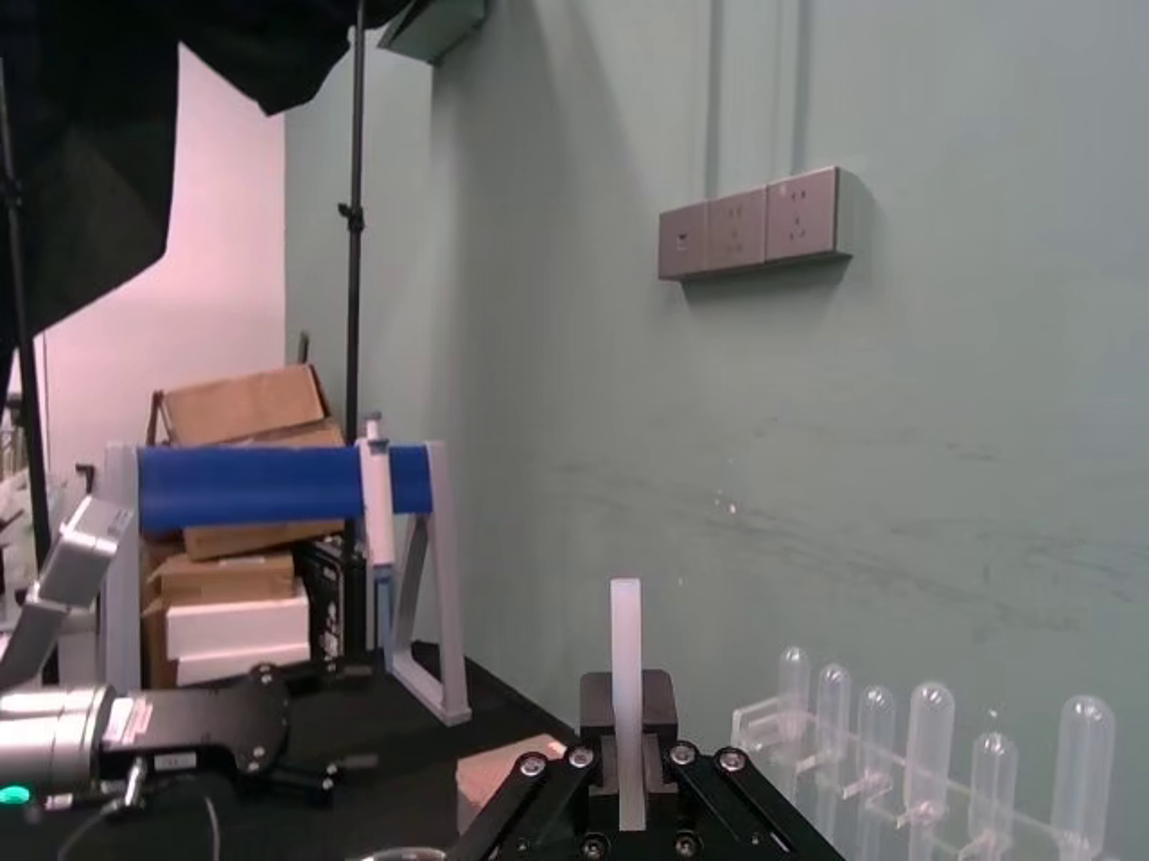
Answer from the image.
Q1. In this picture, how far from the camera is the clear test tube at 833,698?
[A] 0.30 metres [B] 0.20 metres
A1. [A] 0.30 metres

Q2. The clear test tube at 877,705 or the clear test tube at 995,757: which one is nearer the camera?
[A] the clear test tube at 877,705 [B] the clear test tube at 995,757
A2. [B] the clear test tube at 995,757

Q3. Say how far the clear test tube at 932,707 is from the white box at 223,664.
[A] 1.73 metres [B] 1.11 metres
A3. [A] 1.73 metres

